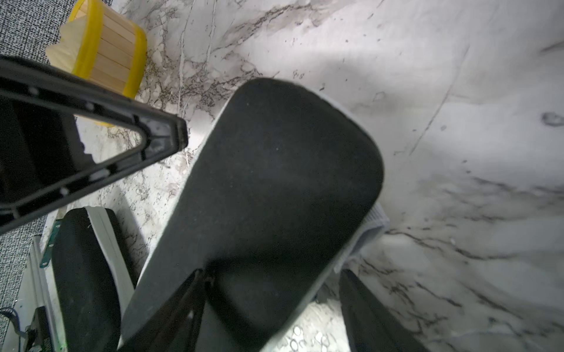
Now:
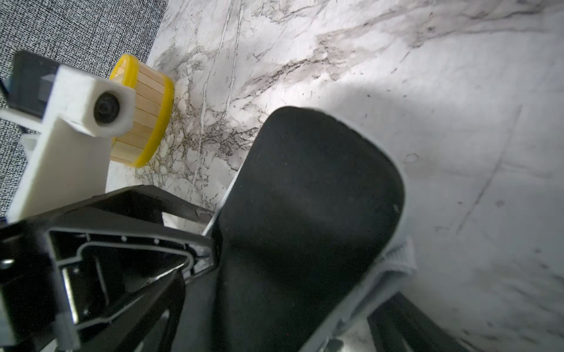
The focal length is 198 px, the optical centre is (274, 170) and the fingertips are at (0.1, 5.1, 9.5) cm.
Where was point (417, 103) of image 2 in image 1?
[388, 46]
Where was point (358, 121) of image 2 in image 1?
[336, 64]
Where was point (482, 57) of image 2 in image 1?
[444, 3]
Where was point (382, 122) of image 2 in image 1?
[357, 65]
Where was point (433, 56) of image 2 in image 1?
[405, 2]
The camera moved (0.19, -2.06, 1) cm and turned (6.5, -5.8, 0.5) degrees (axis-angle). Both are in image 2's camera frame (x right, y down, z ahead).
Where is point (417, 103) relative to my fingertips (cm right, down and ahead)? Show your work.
In image 1: (388, 46)
Lens distortion: small, but non-square pixels can throw off triangulation
Depth by eye ≈ 9.7 cm
Right of the camera ≈ 7.0 cm
Down from the camera ≈ -3.1 cm
From the fingertips = (right, down, depth) − fingertips = (7.0, -3.1, 9.7) − (0.1, 5.1, 9.5) = (6.9, -8.2, 0.2) cm
Is that point where the fingertips would close? no
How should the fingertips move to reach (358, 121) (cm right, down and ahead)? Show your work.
In image 1: (336, 64)
Lens distortion: small, but non-square pixels can throw off triangulation
Depth by eye ≈ 11.3 cm
Right of the camera ≈ 4.8 cm
Down from the camera ≈ -2.6 cm
From the fingertips = (right, down, depth) − fingertips = (4.8, -2.6, 11.3) − (0.1, 5.1, 9.5) = (4.7, -7.7, 1.8) cm
Is that point where the fingertips would close? no
